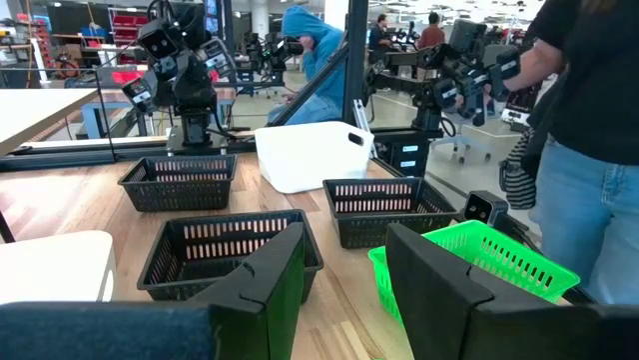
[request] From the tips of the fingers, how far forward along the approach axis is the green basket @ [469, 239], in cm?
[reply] 22.1 cm.
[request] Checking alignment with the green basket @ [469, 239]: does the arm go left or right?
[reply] Right.
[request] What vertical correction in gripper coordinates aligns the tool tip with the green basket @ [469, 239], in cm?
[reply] Down by 12.7 cm.
